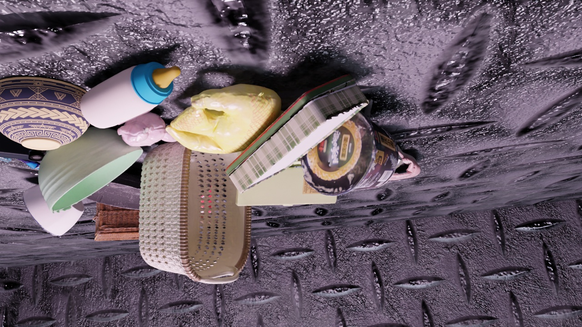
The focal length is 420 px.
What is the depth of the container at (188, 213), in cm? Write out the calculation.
Edges: (195, 151), (195, 281)
True span ≈ 22.1 cm
Span in pixels = 281 - 151 = 130 px
Depth = focal length * true span / span in pixels = 420 * 22.1 / 130 = 71.4 cm
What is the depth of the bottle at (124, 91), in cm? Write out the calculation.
Edges: (83, 117), (179, 69)
True span ≈ 12.0 cm
Span in pixels = sqrt((179 - 83)^2 + (117 - 69)^2) = 107 px
Depth = focal length * true span / span in pixels = 420 * 12.0 / 107 = 47.1 cm
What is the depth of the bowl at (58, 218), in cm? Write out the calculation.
Edges: (23, 193), (81, 215)
True span ≈ 12.9 cm
Span in pixels = sqrt((81 - 23)^2 + (215 - 193)^2) = 62 px
Depth = focal length * true span / span in pixels = 420 * 12.9 / 62 = 87.4 cm
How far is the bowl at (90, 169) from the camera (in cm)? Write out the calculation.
Edges: (47, 205), (141, 147)
True span ≈ 16.1 cm
Span in pixels = sqrt((141 - 47)^2 + (205 - 147)^2) = 110 px
Depth = focal length * true span / span in pixels = 420 * 16.1 / 110 = 61.5 cm
